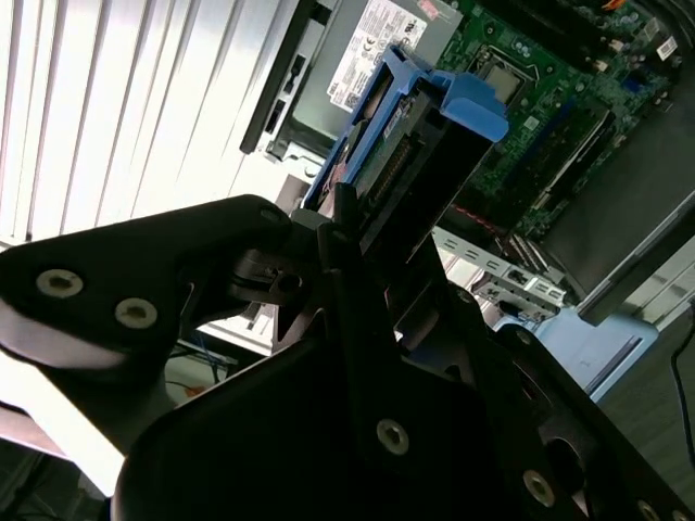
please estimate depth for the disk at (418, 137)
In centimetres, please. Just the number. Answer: 12.5
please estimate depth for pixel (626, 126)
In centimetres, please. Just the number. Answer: 45.7
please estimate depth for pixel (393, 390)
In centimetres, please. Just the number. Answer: 7.6
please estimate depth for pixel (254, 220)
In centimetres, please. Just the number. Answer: 10.5
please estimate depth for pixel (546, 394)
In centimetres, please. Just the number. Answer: 10.5
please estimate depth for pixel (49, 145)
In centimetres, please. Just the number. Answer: 50.4
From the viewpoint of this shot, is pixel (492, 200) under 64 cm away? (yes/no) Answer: Yes.
